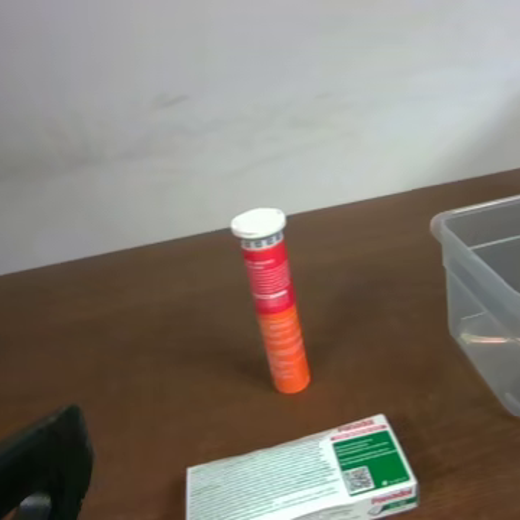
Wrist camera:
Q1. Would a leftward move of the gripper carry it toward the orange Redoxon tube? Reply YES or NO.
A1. YES

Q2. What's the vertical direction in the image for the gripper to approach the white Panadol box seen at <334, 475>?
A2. down

